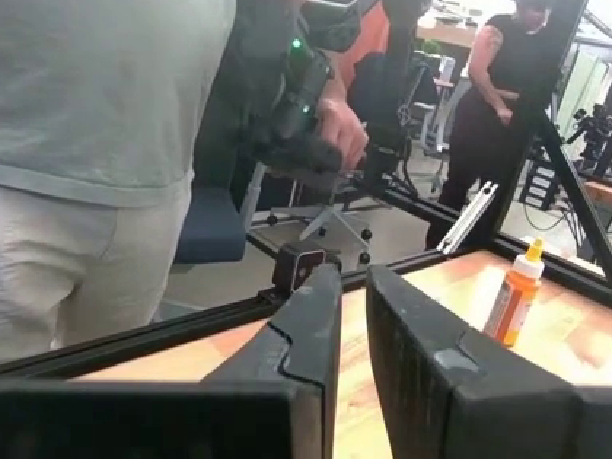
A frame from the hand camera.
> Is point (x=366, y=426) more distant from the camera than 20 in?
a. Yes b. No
b.
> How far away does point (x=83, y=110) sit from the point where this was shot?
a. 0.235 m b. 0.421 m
b.
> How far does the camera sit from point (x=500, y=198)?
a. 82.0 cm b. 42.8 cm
a.
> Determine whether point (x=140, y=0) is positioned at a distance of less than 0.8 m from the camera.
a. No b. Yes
b.
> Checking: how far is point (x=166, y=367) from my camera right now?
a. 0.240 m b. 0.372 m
b.
